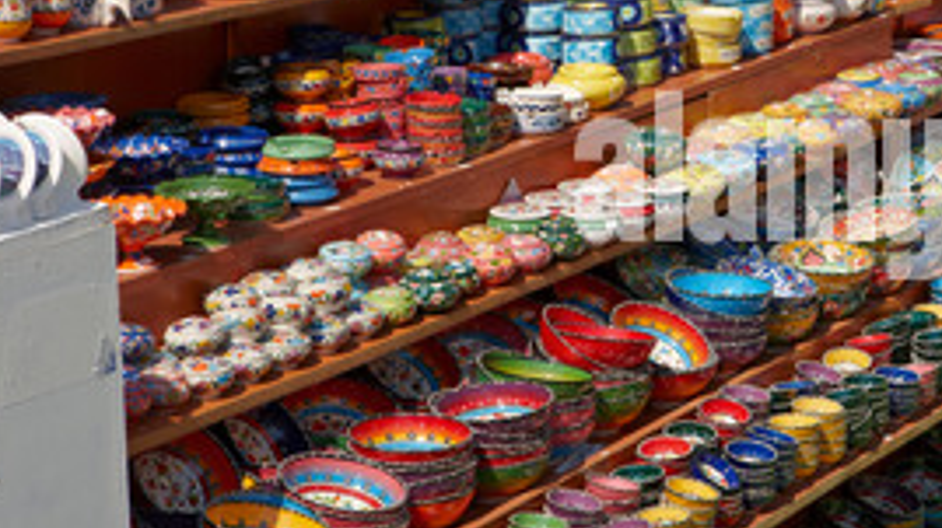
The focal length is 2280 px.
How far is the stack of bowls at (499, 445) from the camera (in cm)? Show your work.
Edge pixels: (428, 404), (554, 404)
True size ≈ 24.7 cm
Size in the image = 554 - 428 = 126 px
Distance = focal length · true size / size in the image = 2280 · 24.7 / 126 = 447.0 cm
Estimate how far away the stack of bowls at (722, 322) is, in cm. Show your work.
Edge pixels: (666, 295), (771, 295)
True size ≈ 23.8 cm
Size in the image = 771 - 666 = 105 px
Distance = focal length · true size / size in the image = 2280 · 23.8 / 105 = 516.8 cm
